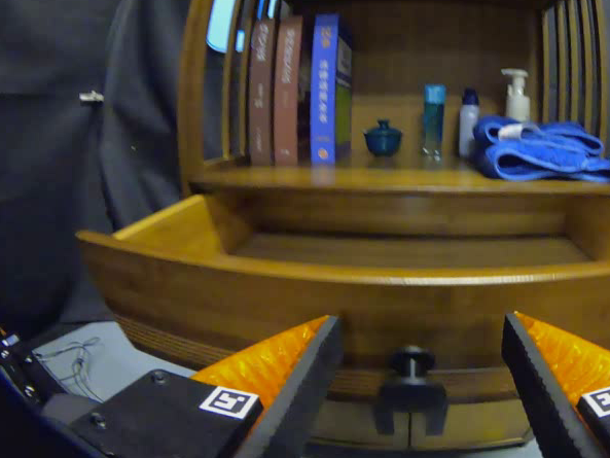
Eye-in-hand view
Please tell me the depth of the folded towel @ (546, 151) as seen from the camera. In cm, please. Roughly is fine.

30cm.

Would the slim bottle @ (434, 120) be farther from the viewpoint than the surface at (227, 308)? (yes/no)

Yes.

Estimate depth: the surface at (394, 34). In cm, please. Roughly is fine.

55cm.

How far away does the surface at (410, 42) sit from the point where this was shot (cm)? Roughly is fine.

55cm.

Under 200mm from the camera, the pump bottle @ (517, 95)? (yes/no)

No.

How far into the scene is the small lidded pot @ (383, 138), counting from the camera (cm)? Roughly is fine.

53cm.

